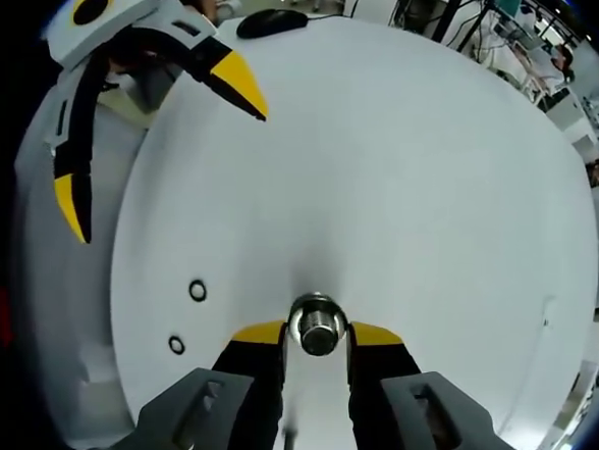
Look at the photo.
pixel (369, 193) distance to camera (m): 0.174
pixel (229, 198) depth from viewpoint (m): 0.177
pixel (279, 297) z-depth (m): 0.160
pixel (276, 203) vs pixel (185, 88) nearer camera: pixel (276, 203)
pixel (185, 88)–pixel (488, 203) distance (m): 0.389
